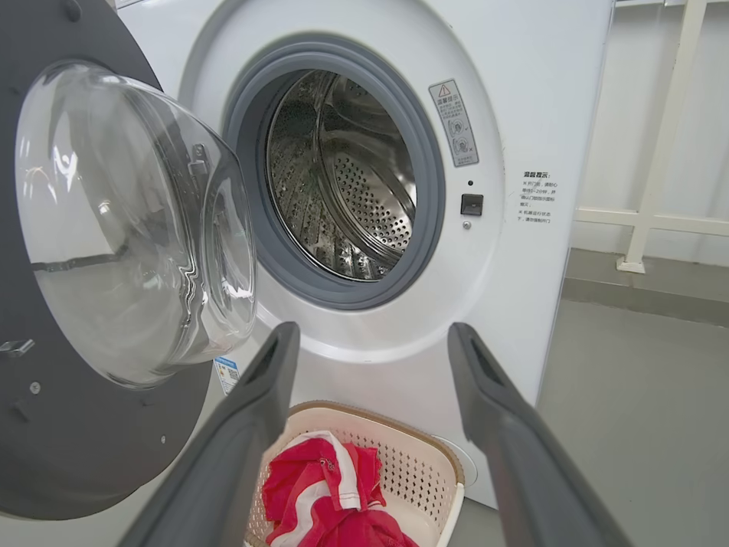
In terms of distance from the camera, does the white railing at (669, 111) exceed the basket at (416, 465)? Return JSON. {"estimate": true}
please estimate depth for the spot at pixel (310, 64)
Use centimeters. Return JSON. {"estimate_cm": 44.4}
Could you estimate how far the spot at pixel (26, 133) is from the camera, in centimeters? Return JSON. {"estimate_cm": 22.9}
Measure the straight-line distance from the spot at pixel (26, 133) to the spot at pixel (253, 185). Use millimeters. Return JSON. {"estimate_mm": 367}
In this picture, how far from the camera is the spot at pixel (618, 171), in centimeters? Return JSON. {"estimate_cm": 123.1}
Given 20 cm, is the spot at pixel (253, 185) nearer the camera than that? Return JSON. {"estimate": false}
